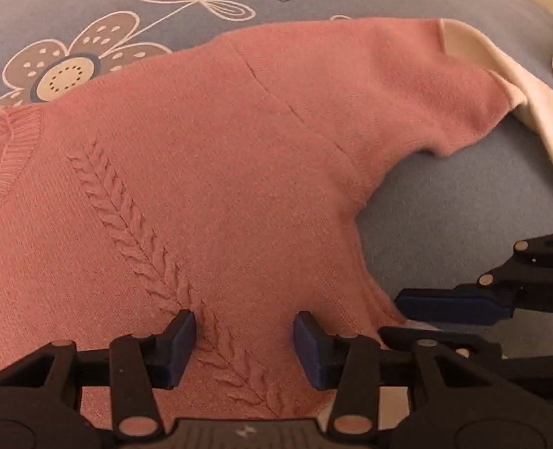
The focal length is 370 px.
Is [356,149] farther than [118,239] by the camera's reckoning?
Yes

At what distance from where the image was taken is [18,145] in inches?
7.65

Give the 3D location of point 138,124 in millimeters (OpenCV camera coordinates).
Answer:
(-82, -61, 204)

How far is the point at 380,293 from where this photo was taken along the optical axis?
0.169 metres

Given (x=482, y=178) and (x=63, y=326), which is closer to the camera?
(x=63, y=326)

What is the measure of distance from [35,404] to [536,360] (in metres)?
0.161

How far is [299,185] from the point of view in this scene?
18.5 cm

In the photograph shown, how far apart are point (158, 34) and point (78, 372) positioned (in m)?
0.277

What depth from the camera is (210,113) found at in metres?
0.209

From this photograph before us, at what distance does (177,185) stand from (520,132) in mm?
266

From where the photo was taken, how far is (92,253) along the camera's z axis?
0.544 feet

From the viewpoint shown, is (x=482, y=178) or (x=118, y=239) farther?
(x=482, y=178)

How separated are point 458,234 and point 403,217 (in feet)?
0.122

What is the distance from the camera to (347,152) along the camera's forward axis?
19.4 centimetres

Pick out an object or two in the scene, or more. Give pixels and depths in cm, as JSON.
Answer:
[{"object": "bed", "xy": [445, 217], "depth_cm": 19.9}]

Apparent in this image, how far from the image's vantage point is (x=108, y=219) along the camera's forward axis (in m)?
0.175

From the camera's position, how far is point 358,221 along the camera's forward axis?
191 mm

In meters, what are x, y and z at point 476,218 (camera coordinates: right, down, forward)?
(0.123, -0.005, 0.201)
